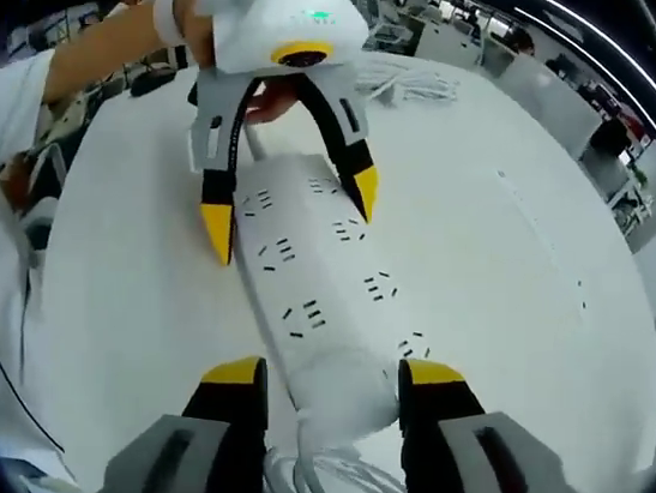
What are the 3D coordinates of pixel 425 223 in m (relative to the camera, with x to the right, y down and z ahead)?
(0.091, -0.022, 0.225)

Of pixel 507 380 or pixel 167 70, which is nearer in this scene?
pixel 507 380

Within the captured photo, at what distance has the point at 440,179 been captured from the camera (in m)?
0.263

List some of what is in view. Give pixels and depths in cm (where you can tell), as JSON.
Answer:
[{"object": "cord", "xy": [312, 487]}, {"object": "strip", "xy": [316, 290], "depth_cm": 15.0}]

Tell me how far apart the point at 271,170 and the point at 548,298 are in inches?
12.50

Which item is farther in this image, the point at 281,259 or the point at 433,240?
the point at 433,240

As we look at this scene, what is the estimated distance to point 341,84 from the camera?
0.476 feet

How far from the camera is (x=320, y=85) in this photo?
0.141 metres

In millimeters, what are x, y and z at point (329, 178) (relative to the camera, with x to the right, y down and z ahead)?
(1, -56, 202)

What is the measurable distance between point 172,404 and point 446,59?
116.17 inches

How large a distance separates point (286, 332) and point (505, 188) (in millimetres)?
331

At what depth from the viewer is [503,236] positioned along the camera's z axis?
234 millimetres

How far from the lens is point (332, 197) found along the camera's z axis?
188mm

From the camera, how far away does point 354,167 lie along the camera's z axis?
0.175 meters

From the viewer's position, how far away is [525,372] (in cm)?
15.8

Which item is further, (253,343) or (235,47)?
(253,343)

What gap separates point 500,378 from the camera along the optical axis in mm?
155

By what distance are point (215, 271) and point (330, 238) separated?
0.090 m
